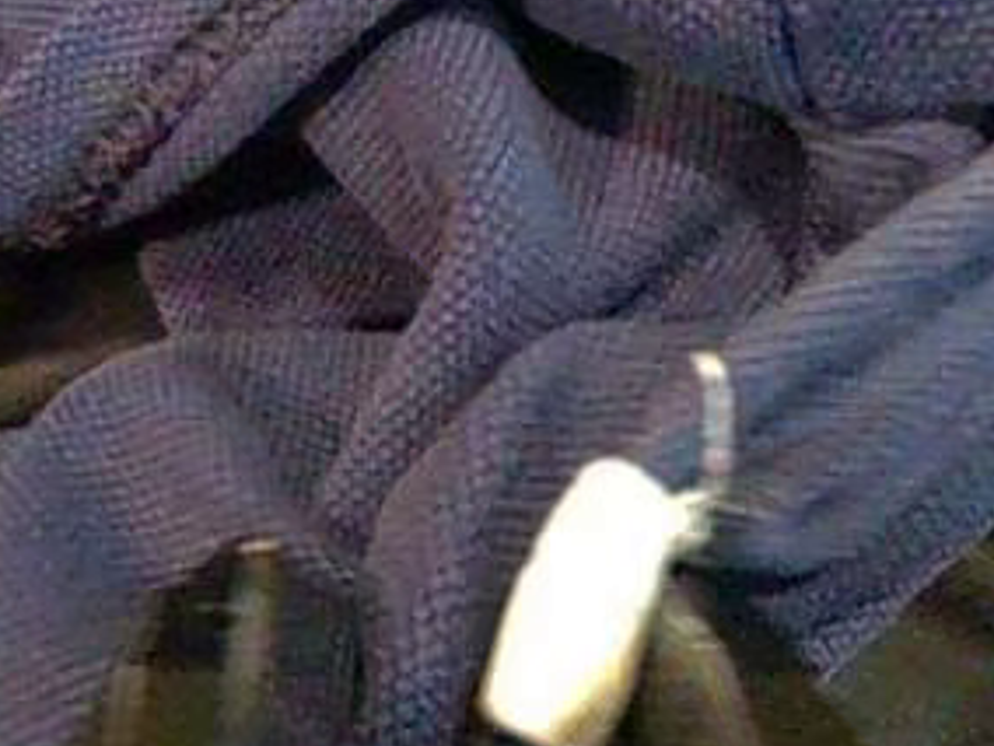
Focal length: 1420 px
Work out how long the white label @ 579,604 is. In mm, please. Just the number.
18
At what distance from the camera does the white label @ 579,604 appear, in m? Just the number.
0.087
